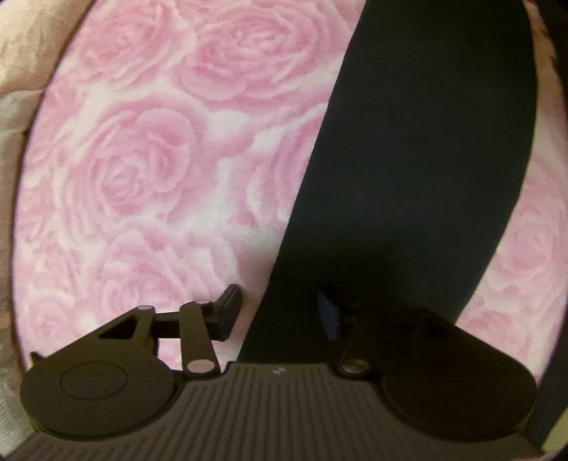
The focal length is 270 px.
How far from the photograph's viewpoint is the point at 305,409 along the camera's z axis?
0.160 ft

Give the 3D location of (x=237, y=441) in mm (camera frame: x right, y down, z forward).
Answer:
(-8, 42, 40)

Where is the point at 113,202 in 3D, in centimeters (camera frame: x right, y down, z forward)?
(-12.5, -1.9, 17.6)

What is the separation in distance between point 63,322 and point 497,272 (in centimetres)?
37.1

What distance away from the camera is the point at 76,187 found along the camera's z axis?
18.1 centimetres

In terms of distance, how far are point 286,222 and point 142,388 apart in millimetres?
123

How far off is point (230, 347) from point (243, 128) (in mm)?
144

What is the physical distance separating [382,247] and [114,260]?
188mm

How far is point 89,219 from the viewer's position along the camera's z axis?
0.179 meters

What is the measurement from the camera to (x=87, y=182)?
0.179 metres

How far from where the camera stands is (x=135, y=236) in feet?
0.568

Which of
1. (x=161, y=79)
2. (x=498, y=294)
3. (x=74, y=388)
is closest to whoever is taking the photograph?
(x=74, y=388)

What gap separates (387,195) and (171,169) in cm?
14.0

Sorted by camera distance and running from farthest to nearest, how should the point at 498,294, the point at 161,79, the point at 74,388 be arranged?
the point at 161,79 → the point at 498,294 → the point at 74,388

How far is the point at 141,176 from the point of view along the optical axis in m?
0.173

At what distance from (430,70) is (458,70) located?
2.6cm

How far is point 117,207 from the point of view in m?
0.175

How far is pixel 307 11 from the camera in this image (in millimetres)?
159

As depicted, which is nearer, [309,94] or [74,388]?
[74,388]

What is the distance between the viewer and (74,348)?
2.20 inches

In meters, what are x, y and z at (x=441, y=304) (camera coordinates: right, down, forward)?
(0.105, 0.050, 0.143)

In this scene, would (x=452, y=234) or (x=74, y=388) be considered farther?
(x=452, y=234)
